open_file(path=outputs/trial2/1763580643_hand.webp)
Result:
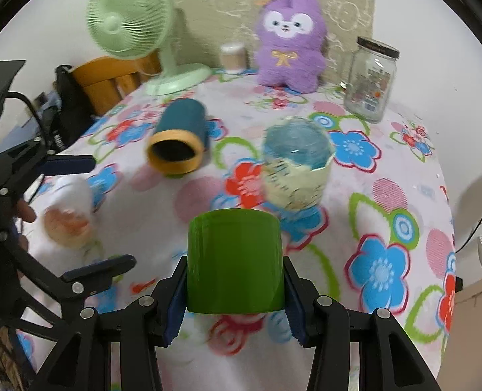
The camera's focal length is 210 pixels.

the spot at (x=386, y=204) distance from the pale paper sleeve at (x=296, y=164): 13.5 centimetres.
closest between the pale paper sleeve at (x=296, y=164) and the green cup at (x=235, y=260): The green cup.
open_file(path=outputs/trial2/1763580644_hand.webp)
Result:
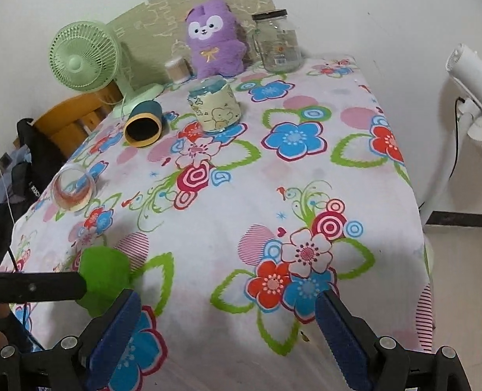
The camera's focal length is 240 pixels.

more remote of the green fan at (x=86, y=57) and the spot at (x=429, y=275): The green fan at (x=86, y=57).
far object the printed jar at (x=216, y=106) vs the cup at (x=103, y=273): The printed jar.
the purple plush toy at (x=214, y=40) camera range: 47.4 centimetres.
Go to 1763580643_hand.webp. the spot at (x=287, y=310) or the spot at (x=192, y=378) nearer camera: The spot at (x=287, y=310).
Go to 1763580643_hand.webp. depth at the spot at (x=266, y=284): 8.4 centimetres.
